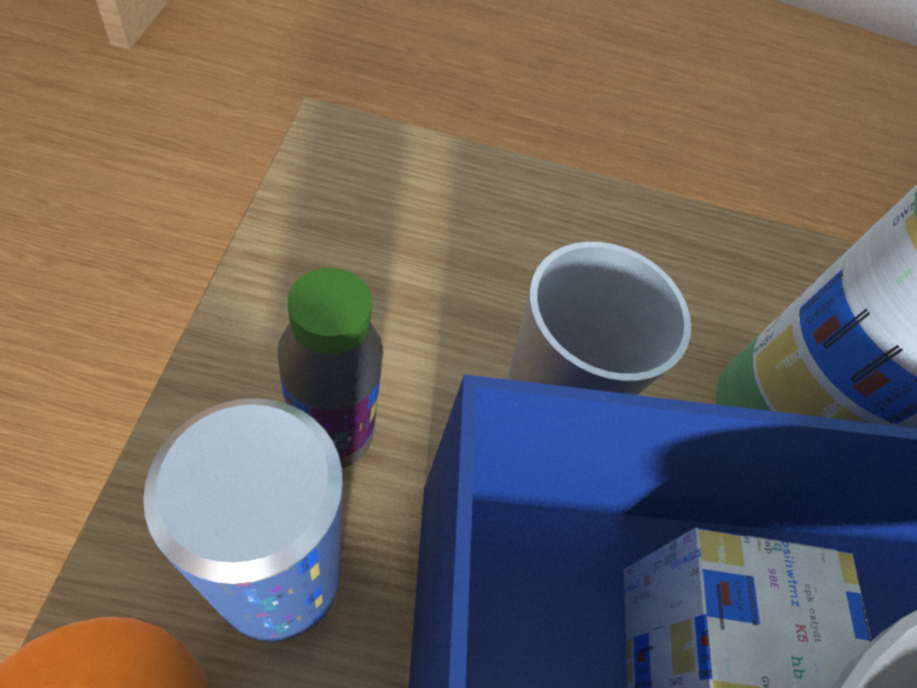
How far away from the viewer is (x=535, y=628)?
29.3 cm

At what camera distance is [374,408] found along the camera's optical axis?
292 millimetres

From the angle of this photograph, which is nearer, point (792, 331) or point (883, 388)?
point (883, 388)

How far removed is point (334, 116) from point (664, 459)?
1.072 ft

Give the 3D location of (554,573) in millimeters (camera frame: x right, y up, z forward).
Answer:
(46, -110, 307)

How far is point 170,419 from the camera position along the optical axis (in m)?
0.319

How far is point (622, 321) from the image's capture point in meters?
0.311

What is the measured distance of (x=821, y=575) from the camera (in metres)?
0.248

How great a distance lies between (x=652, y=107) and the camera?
5.928 feet

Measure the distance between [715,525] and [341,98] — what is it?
1.528 meters

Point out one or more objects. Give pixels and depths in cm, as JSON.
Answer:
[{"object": "can", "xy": [252, 514], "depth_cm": 17.2}]

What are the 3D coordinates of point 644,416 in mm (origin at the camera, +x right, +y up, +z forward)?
(67, -26, 232)

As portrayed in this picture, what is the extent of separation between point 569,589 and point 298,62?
166.7cm

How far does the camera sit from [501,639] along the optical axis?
288 millimetres

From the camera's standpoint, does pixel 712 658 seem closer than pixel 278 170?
Yes

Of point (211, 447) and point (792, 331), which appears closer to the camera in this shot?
point (211, 447)

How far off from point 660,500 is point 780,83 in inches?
81.87

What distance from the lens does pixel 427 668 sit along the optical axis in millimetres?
219
